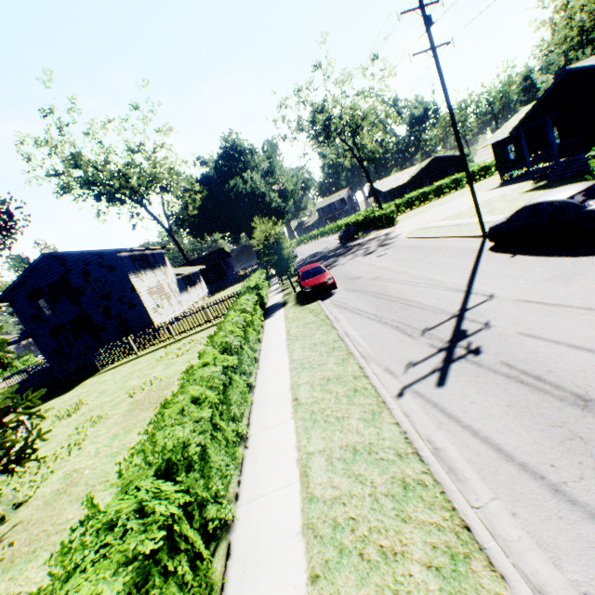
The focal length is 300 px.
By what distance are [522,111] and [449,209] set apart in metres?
16.2

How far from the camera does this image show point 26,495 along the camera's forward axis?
28.0 ft

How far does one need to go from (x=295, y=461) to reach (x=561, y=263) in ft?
31.1

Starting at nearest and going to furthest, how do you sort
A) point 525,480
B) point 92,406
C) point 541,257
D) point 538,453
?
point 525,480
point 538,453
point 541,257
point 92,406

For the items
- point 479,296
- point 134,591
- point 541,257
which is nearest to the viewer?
point 134,591

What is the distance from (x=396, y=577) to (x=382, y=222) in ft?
129

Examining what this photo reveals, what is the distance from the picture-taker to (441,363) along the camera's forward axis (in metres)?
6.62

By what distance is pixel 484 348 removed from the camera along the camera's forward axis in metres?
6.48

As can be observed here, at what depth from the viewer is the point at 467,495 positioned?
380cm

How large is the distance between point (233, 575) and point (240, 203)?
60537 millimetres

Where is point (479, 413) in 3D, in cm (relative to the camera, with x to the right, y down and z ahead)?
(301, 191, 492)

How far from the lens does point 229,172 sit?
63.8 meters

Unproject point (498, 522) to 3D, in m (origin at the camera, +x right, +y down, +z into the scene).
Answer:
(2.29, 2.57, 3.38)

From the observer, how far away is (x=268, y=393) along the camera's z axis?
830 centimetres

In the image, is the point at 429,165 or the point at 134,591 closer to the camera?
the point at 134,591

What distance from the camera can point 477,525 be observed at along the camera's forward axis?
3.34 meters

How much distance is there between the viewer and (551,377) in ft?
16.4

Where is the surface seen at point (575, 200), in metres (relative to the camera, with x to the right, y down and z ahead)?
(8.69, -3.04, 9.31)

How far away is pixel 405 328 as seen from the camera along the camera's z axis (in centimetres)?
891

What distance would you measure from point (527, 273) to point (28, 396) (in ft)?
52.6

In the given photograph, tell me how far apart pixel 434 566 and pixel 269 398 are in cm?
536

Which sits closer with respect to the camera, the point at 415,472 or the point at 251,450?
the point at 415,472

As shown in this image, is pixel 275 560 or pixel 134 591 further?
pixel 275 560
